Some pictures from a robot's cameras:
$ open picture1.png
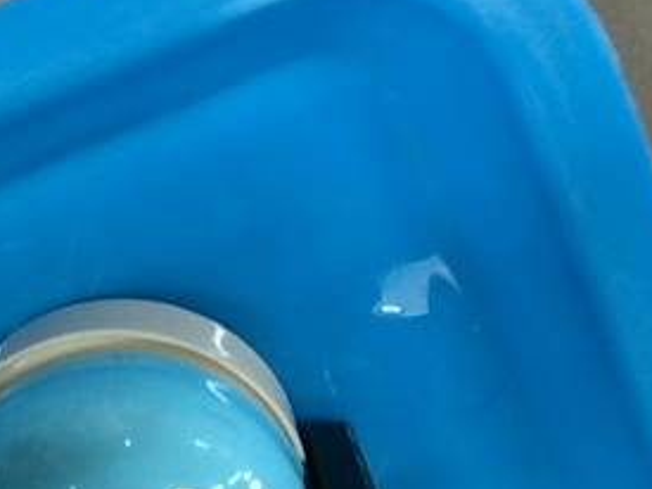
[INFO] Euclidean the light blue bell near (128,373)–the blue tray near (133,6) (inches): 2
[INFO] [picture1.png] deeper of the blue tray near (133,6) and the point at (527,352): point at (527,352)
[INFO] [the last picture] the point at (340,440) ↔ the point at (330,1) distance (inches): 3
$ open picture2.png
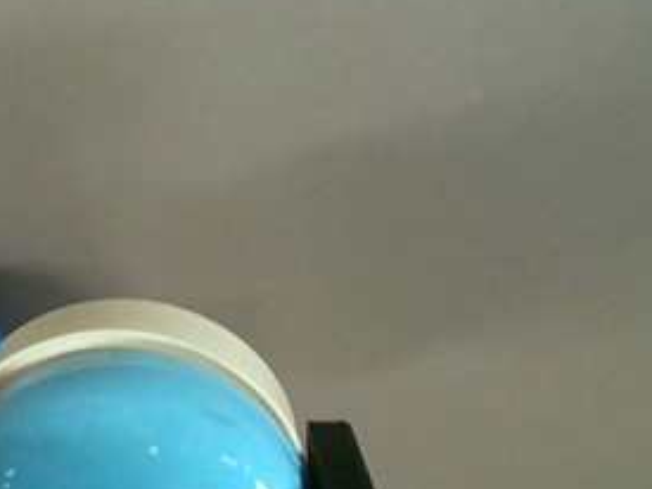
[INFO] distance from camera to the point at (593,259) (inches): 11
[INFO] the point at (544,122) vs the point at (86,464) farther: point at (544,122)
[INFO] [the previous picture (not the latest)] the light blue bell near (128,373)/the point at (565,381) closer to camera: light blue bell near (128,373)
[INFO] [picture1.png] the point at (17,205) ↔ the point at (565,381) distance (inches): 4
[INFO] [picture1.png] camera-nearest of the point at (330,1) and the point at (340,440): point at (330,1)
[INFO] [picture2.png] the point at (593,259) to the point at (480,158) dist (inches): 2
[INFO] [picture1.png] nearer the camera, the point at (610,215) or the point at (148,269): point at (610,215)
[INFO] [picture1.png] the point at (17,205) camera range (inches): 6
